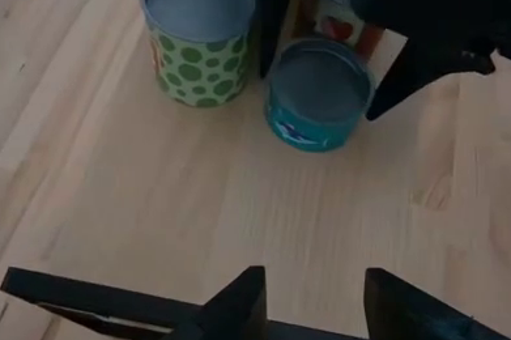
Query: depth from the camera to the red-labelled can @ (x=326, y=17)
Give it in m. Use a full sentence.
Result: Relative to the camera, the red-labelled can @ (x=326, y=17) sits at a depth of 0.258 meters.
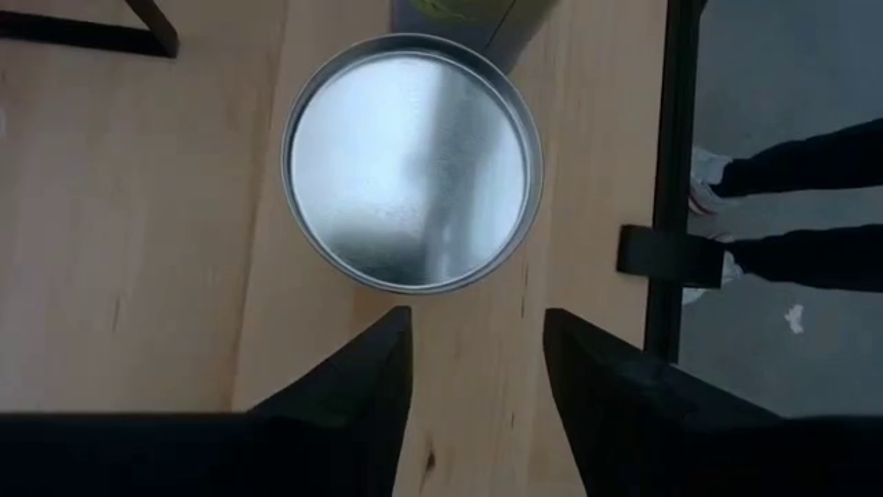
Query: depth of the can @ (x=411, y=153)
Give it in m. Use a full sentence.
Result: Relative to the camera, the can @ (x=411, y=153) sits at a depth of 0.121 meters.
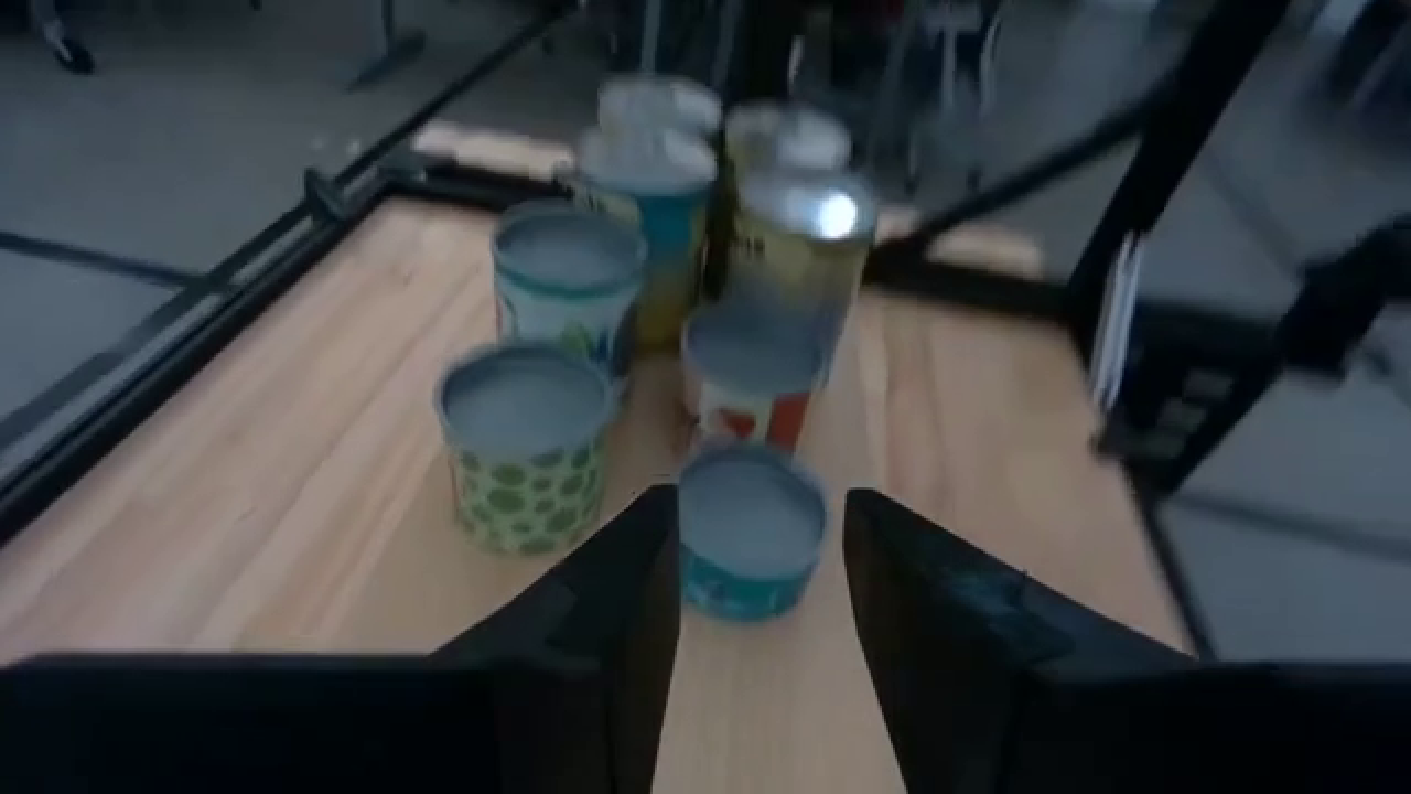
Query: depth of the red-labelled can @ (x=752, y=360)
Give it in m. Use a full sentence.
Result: Relative to the camera, the red-labelled can @ (x=752, y=360) sits at a depth of 0.307 meters.
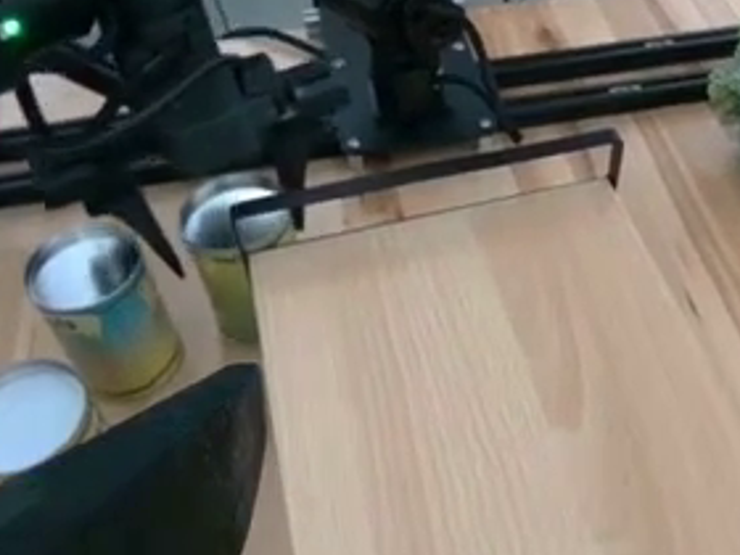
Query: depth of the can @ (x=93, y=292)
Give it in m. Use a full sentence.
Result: Relative to the camera, the can @ (x=93, y=292) sits at a depth of 0.491 meters.
